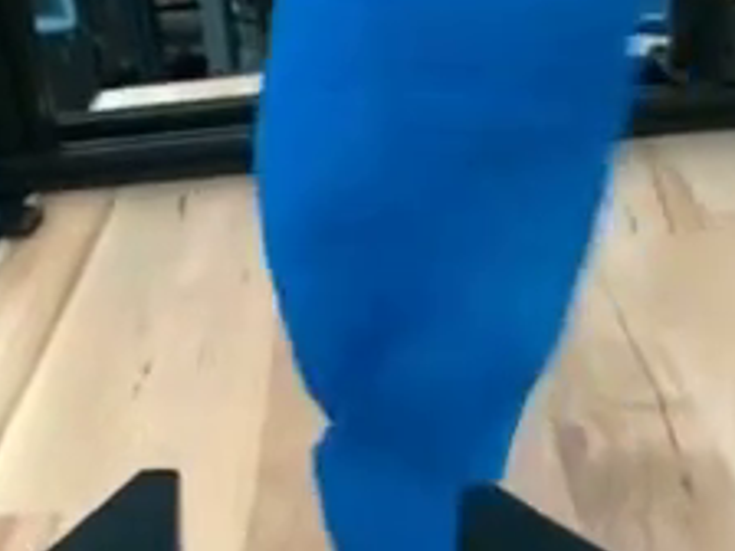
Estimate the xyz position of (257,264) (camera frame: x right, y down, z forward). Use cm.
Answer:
(-4.7, -0.4, 44.5)

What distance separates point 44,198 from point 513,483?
326mm

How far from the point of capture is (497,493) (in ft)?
0.342

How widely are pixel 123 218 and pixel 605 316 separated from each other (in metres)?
0.235

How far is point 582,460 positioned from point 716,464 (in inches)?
1.40

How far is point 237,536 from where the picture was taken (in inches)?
11.28

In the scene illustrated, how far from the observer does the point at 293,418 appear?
33.7 cm

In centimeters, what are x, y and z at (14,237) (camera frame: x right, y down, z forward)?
(-16.8, -1.8, 49.1)

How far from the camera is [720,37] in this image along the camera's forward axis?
52.9cm

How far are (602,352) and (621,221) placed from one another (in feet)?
0.352

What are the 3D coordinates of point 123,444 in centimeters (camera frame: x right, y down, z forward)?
(-7.8, 5.4, 32.9)

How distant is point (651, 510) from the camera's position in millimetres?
289

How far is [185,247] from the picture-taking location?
464 millimetres

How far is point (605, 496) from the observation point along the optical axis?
0.294 meters

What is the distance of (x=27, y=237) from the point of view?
491 millimetres

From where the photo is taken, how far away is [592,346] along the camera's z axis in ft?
1.201
